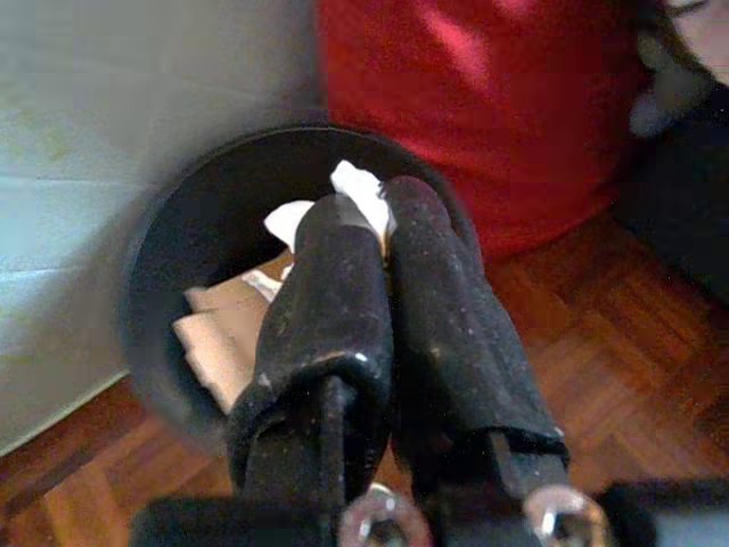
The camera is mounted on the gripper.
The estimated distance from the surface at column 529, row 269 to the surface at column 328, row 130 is 36.7 centimetres.
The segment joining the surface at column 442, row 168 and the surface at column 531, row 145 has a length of 9.5 centimetres.
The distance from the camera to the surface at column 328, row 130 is 42.4 centimetres.
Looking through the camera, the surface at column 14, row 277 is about 40.2 centimetres away.
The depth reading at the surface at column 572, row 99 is 43.1 centimetres.
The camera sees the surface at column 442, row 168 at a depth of 43.5 centimetres.
